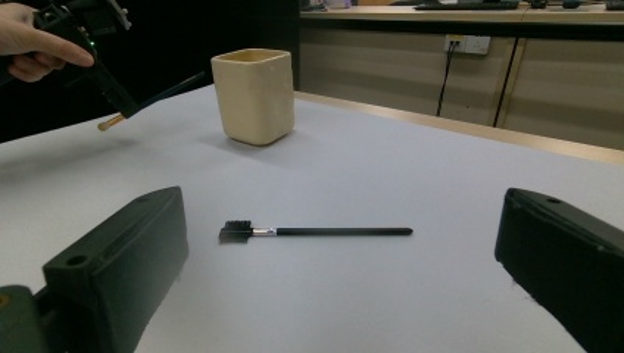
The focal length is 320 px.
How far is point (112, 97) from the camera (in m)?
0.398
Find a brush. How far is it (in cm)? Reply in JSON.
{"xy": [237, 231], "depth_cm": 27.3}
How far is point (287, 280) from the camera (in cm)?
23.1
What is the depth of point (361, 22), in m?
1.183
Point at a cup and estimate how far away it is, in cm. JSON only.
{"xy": [252, 71], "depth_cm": 36.9}
